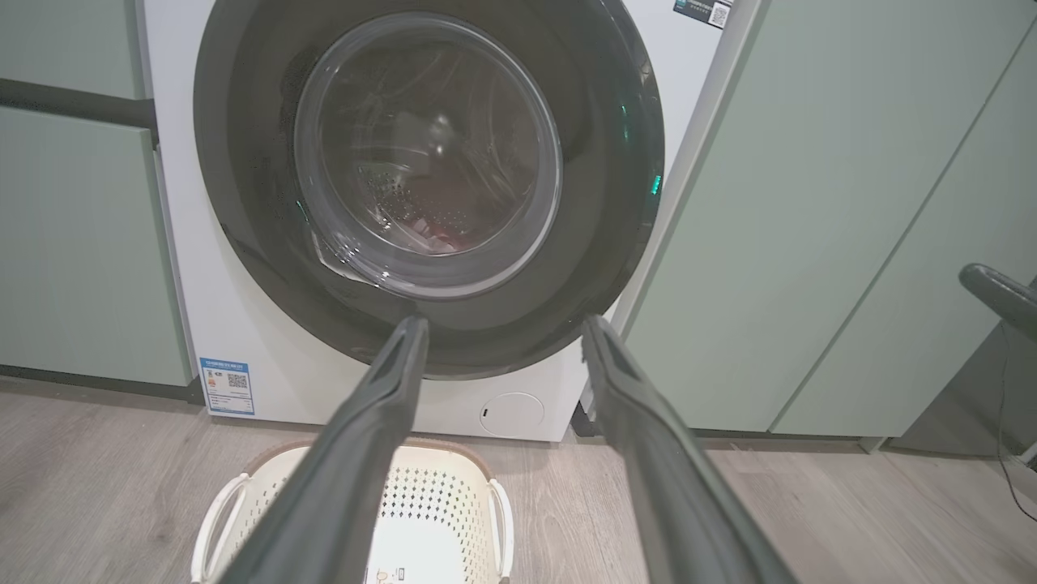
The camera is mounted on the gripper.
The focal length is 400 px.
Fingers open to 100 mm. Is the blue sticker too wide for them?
No
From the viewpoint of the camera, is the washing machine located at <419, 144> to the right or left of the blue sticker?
Right
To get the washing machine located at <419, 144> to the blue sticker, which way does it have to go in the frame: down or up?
Down
